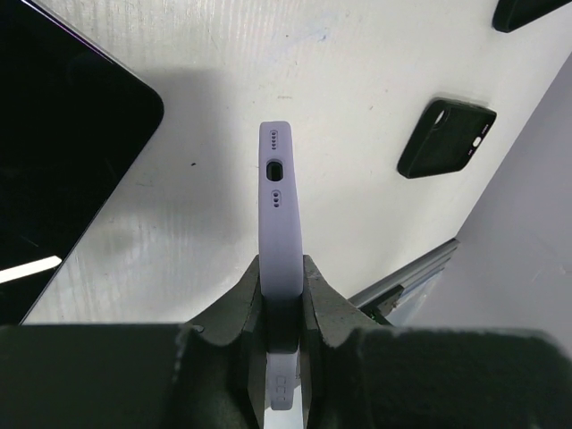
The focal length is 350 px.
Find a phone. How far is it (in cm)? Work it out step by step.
Pixel: (281, 258)
Edges: (259, 266), (302, 264)
Size in the image = √((302 − 259)² + (266 − 264)²) = 43 px
True size ≈ 1.3 cm
Depth = focal length × true size ÷ size in the image = 350 × 1.3 ÷ 43 = 10.6 cm
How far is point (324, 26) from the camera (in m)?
0.178
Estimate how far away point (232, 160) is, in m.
0.191
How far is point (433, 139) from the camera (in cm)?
32.9
